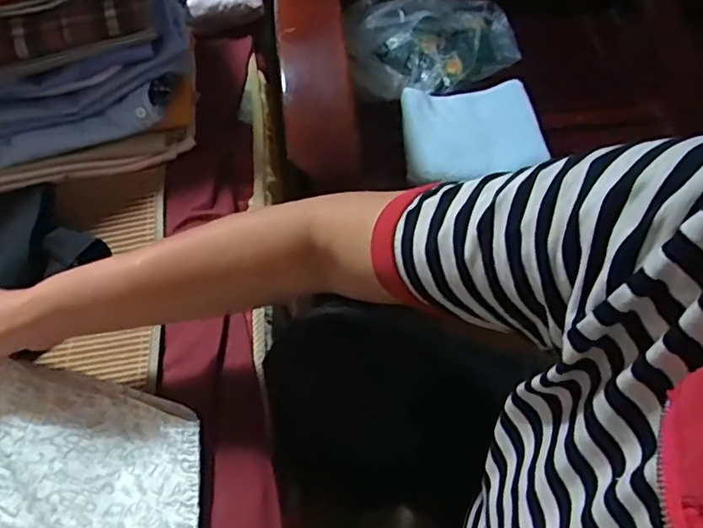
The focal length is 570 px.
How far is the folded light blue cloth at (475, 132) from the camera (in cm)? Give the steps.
Edges: (403, 136), (539, 125)
True span: about 19.2 cm
Span in pixels = sqrt((539 - 403)^2 + (136 - 125)^2) = 136 px
Depth = focal length * true span / span in pixels = 570 * 19.2 / 136 = 80.5 cm
